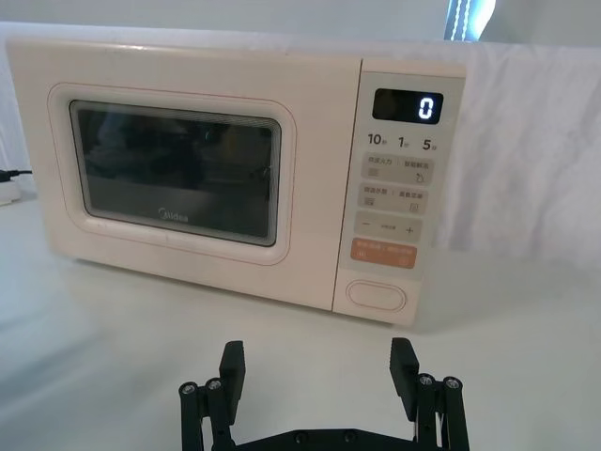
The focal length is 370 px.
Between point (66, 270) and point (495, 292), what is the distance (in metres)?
0.521

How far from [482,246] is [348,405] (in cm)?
44.9

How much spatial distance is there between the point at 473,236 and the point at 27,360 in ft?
2.035

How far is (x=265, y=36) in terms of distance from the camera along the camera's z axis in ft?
1.852

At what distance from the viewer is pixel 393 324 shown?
385 millimetres

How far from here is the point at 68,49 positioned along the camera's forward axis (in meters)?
0.341

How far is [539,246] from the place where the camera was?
1.993 ft

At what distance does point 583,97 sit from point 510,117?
0.094 meters

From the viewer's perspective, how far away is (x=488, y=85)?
1.771 ft

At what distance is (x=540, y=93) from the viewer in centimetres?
52.9

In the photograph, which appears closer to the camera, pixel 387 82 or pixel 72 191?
pixel 387 82

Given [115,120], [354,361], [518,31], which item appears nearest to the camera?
[354,361]

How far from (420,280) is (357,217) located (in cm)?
8.2

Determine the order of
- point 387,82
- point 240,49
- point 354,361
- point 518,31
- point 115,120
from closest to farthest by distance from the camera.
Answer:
point 387,82 → point 240,49 → point 354,361 → point 115,120 → point 518,31

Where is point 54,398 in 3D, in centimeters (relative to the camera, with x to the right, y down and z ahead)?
(-18.2, 12.8, 27.3)

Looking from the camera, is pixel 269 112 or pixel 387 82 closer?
pixel 387 82

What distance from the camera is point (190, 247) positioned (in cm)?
39.0

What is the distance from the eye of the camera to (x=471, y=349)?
358 millimetres

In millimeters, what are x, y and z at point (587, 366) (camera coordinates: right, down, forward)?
(272, 132, 346)

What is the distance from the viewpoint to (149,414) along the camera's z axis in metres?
0.267

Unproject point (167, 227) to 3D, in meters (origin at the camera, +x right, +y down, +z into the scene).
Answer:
(-0.141, 0.000, 0.395)

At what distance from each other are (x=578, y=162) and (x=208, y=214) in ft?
1.801

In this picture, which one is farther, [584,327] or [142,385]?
[584,327]
